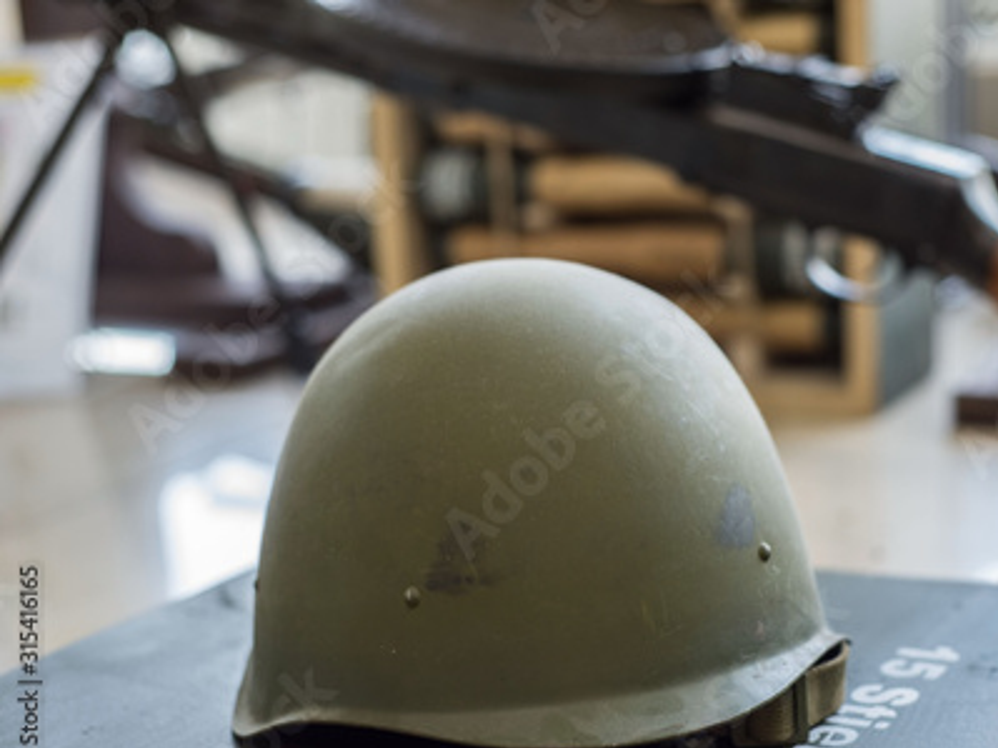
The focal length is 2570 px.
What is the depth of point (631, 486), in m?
1.163
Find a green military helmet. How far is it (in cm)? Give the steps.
Pixel: (534, 531)
Endpoints: (273, 486), (814, 586)
Apparent span = √((814 − 273)² + (586 − 486)²) = 550 px
True span ≈ 25.0 cm
Distance = focal length × true span / apparent span = 2570 × 25.0 / 550 = 116.8 cm
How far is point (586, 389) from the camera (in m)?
1.176
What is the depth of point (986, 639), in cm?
133.3
